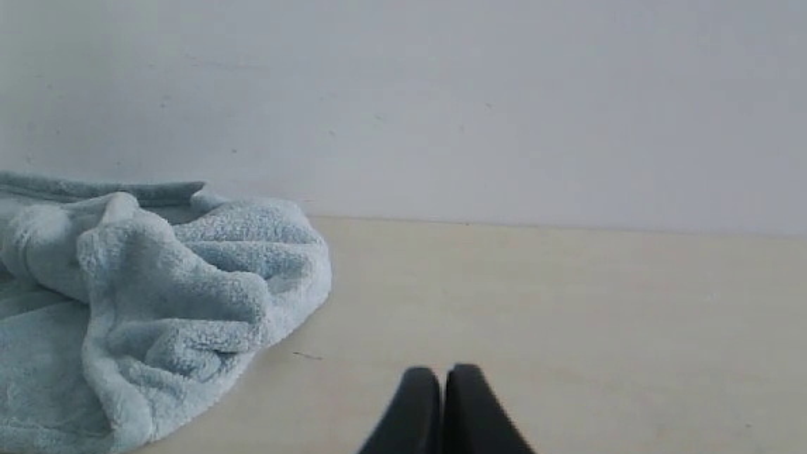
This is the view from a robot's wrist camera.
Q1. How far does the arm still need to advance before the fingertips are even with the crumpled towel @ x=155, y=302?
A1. Around 0.315 m

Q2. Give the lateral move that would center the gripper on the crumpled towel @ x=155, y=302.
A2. 0.189 m left

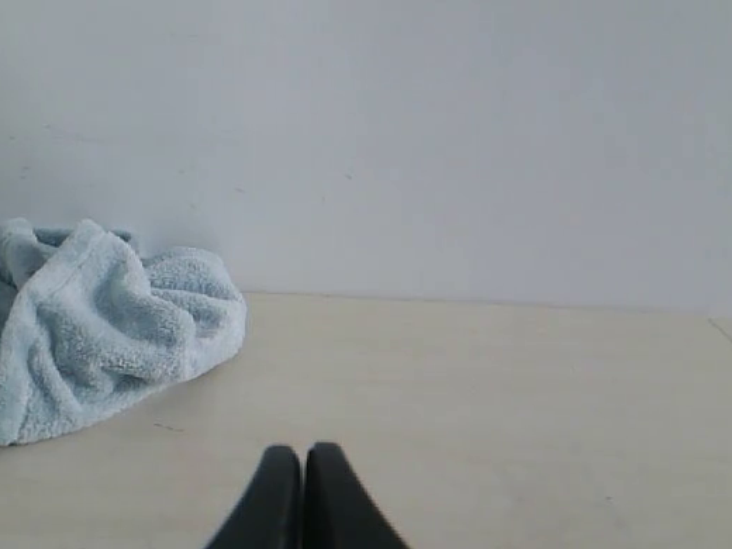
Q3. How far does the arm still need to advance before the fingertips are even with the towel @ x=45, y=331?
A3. Around 0.329 m

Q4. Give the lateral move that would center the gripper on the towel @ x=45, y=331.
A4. 0.171 m left

